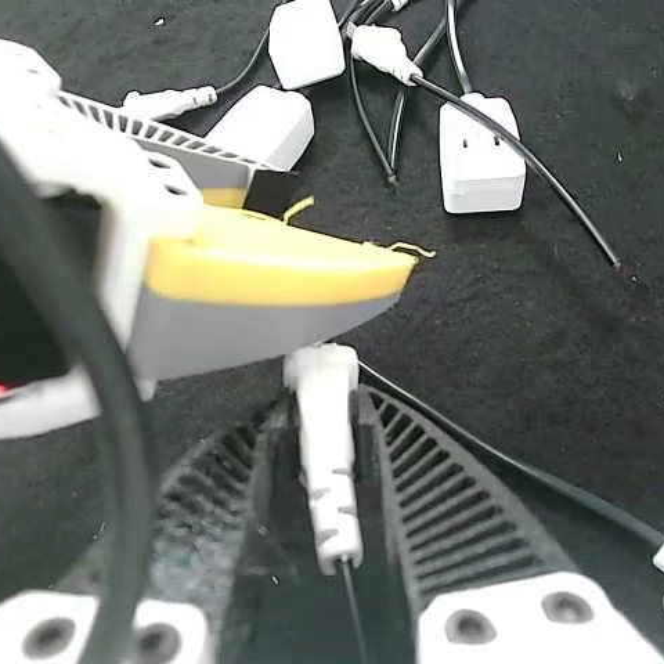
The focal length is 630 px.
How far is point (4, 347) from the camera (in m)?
0.10
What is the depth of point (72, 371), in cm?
10.3
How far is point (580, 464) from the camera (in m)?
0.19
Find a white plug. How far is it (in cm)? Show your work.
Location: (267, 127)
Edges: (231, 109), (310, 140)
Span in the image = sqrt((310 - 231)**2 + (140 - 109)**2) = 85 px
True span ~ 3.3 cm
Depth = focal length * true span / span in the image = 630 * 3.3 / 85 = 24.5 cm
